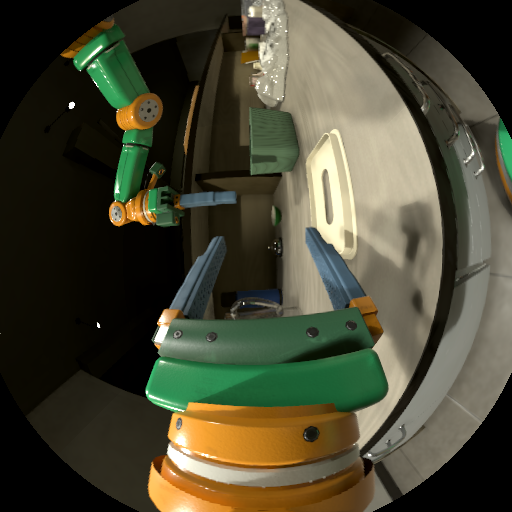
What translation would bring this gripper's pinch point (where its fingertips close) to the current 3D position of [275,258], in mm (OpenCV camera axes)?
(89, 29, 677)

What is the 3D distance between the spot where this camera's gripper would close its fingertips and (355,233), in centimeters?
12.1

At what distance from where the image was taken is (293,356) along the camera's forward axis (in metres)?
0.047

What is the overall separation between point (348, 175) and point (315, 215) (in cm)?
12.5

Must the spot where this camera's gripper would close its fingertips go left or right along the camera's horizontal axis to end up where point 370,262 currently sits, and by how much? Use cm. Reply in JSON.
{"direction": "right", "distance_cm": 12.4}

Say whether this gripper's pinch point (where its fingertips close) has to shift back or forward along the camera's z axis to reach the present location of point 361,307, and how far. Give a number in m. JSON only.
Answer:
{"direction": "back", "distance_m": 0.100}

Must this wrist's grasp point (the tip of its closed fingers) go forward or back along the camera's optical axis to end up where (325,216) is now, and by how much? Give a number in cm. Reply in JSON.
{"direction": "forward", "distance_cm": 9.9}

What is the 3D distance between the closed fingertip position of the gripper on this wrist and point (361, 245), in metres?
0.124

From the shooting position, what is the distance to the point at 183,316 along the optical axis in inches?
3.22

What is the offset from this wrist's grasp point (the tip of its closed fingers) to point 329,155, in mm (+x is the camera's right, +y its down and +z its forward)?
(109, -144, 53)

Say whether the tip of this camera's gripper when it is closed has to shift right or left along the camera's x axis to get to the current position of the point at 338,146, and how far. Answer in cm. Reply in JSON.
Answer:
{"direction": "right", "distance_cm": 11.1}

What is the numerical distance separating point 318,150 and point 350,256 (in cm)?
20.0

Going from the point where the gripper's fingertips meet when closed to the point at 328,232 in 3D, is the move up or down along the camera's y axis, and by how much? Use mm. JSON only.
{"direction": "up", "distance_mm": 22}

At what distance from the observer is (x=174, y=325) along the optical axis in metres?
0.063

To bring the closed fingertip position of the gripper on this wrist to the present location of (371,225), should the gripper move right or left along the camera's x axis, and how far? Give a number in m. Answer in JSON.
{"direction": "right", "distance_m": 0.123}

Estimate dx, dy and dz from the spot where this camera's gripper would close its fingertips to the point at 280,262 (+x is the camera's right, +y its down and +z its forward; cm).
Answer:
(9.8, 4.5, 56.5)

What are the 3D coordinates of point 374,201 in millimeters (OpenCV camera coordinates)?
(131, -60, 149)

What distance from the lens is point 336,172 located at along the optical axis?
0.211 meters

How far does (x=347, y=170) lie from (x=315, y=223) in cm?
13.4

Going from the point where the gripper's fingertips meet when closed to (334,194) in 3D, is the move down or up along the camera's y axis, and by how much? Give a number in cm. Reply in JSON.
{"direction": "up", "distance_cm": 7.7}
